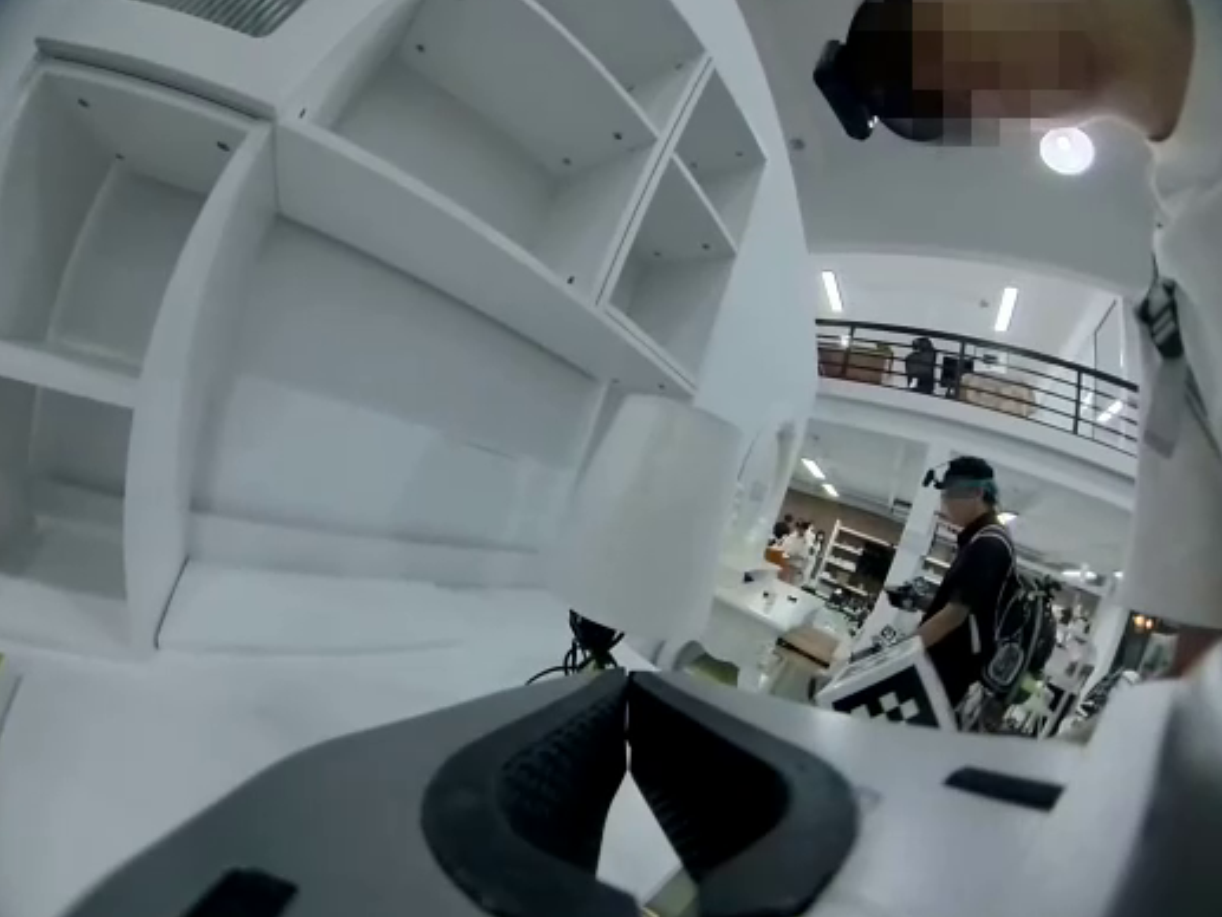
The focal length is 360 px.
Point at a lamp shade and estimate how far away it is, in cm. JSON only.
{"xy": [660, 518], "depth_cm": 25.4}
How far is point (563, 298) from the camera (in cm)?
42.8
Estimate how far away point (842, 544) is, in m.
4.600
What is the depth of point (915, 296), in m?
3.753
